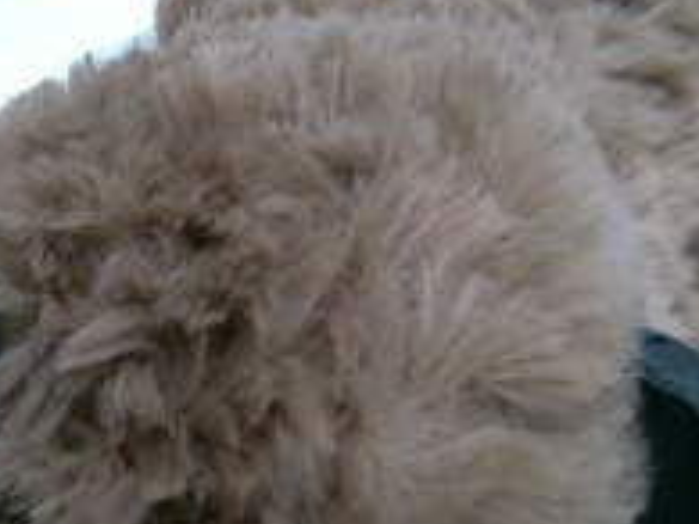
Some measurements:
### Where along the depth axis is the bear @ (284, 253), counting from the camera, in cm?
about 7.9 cm

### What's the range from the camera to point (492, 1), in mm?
about 150 mm

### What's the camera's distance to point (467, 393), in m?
about 0.080 m

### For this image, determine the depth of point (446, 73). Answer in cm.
about 9.3 cm

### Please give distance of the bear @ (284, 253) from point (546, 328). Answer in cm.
about 2.8 cm

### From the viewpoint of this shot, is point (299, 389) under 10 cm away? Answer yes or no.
yes

